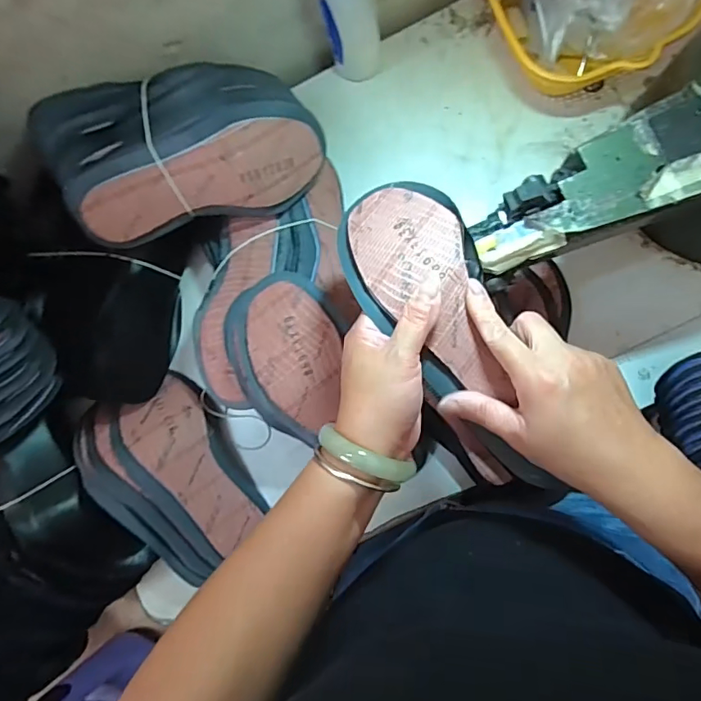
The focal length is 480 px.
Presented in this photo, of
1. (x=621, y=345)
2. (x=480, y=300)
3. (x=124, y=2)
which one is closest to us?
(x=480, y=300)

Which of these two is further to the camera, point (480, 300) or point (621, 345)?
point (621, 345)

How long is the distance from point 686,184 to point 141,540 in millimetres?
605

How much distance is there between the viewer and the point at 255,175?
46.3cm

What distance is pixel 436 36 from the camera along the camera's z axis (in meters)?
0.56

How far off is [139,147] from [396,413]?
0.35m

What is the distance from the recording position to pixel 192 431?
0.55m

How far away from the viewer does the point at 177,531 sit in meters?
0.53

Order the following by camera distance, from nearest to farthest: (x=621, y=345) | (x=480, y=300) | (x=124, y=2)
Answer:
1. (x=480, y=300)
2. (x=124, y=2)
3. (x=621, y=345)

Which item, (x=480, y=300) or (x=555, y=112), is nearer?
(x=480, y=300)

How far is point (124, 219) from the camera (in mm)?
476

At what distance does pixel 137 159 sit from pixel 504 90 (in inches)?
16.02

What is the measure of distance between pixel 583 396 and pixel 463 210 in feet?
1.03

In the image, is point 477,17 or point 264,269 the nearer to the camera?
point 264,269

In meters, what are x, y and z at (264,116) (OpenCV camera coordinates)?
(-0.079, -0.219, 0.457)

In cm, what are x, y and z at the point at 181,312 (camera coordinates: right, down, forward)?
(-20.2, -4.6, 60.0)

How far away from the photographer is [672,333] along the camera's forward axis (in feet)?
1.64

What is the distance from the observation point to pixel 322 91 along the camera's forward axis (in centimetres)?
58.3

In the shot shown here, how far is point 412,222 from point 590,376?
6.38 inches

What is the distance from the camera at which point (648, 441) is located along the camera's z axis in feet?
0.91

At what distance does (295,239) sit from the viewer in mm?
509

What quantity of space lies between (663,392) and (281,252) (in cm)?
42.3

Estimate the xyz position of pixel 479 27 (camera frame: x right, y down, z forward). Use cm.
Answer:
(15.4, -38.4, 55.9)
